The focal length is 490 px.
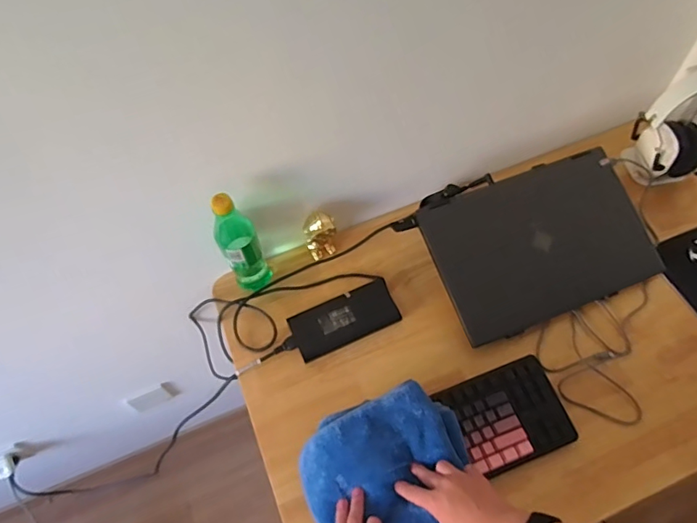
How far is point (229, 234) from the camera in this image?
765 mm

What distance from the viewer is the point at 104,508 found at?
4.417ft

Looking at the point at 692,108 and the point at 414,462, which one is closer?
the point at 414,462

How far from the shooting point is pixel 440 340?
31.84 inches

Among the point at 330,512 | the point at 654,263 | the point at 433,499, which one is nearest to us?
the point at 433,499

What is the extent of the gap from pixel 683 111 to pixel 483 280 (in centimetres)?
47.0

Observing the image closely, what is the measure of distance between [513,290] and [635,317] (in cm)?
20.7

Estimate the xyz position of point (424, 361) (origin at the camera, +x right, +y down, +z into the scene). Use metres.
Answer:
(0.123, 0.162, 0.797)

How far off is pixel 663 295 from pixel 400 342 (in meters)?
0.46

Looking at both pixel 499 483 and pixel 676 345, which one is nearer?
pixel 499 483

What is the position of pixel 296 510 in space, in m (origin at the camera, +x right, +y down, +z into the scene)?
(-0.074, 0.357, 0.708)

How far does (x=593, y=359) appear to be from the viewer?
2.634 ft

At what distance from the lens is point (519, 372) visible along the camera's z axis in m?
0.75

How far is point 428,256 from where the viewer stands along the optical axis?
87.3cm

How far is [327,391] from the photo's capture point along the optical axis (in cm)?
79.0

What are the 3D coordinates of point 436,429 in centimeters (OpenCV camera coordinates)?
(11.8, 22.6, 66.4)

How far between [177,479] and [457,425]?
99.3 cm

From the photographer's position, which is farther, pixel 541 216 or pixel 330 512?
pixel 541 216

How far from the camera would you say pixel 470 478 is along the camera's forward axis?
594mm

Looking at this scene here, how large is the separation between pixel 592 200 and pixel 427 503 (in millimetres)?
589

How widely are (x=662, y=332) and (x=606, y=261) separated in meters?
0.14

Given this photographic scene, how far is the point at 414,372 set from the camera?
793 millimetres

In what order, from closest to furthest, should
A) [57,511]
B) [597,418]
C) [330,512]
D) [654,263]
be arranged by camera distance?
[330,512] < [597,418] < [654,263] < [57,511]
